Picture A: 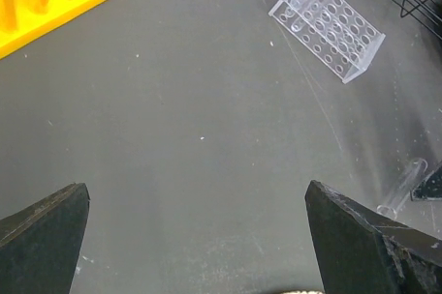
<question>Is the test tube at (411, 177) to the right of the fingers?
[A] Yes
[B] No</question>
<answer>A</answer>
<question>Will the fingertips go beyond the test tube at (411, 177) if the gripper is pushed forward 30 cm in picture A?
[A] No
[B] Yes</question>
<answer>B</answer>
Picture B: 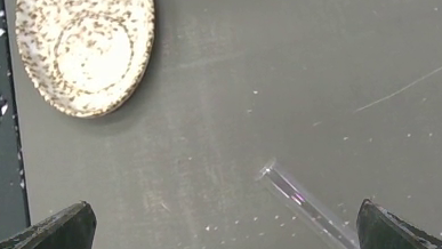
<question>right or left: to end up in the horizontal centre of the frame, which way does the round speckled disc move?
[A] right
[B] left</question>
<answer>A</answer>
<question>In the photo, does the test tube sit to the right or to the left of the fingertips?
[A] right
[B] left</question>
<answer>A</answer>
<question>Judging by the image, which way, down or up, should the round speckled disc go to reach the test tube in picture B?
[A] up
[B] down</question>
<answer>B</answer>
